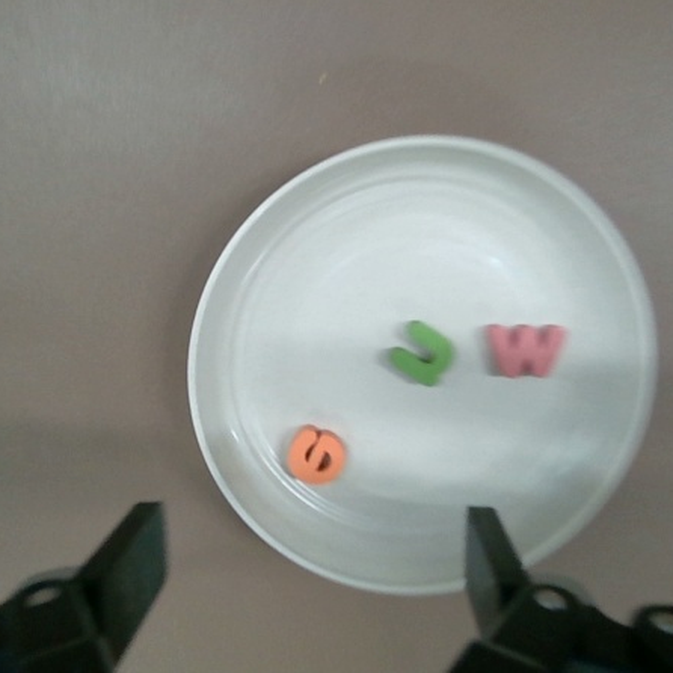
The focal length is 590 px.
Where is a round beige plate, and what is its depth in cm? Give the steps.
Position in the image: (583, 251)
Endpoints: (198, 442), (645, 286)
Span in the image = sqrt((645 - 198)^2 + (442 - 286)^2) = 473 px
Physical span ≈ 20.2 cm
Depth = focal length * physical span / span in the image = 590 * 20.2 / 473 = 25.2 cm
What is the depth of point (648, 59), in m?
0.26
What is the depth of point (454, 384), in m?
0.27
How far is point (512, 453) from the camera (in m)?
0.28
